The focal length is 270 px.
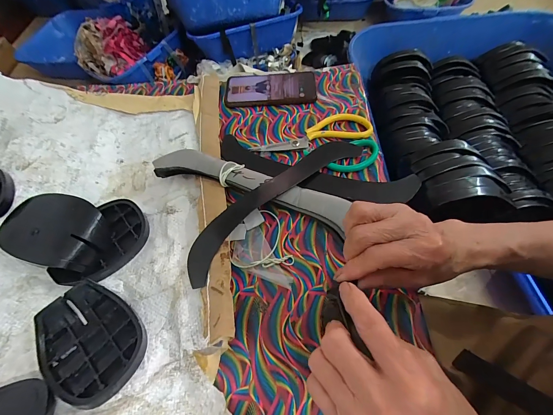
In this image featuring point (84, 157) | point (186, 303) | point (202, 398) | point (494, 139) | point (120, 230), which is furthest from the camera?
point (494, 139)

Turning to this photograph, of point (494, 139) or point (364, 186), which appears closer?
point (364, 186)

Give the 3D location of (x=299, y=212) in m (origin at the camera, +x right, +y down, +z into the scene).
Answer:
(0.031, 0.007, 0.360)

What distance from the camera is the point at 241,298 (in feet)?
1.035

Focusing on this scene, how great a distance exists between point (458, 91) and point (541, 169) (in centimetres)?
25.2

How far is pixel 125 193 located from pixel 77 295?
0.521ft

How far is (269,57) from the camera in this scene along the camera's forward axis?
1466mm

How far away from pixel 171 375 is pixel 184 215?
0.191 meters

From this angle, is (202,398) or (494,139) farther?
(494,139)

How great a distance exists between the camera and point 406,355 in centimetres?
16.2

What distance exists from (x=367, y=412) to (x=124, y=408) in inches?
8.83

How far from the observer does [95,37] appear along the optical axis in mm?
1462

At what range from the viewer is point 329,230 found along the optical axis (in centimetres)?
34.6

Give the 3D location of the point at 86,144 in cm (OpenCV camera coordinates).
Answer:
(-30.4, -10.0, 42.8)

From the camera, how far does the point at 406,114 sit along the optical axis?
2.024 ft

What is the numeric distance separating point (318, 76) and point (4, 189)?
0.512m

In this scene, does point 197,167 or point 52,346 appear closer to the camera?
point 52,346

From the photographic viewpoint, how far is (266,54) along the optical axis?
1.485m

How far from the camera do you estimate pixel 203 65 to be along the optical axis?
55.18 inches

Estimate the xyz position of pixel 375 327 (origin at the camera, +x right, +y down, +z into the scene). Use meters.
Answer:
(0.065, 0.078, 0.175)

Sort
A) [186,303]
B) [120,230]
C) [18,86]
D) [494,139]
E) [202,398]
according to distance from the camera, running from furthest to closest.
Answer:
1. [494,139]
2. [18,86]
3. [120,230]
4. [186,303]
5. [202,398]

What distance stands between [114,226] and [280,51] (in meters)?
1.450

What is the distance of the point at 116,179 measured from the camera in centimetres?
41.8
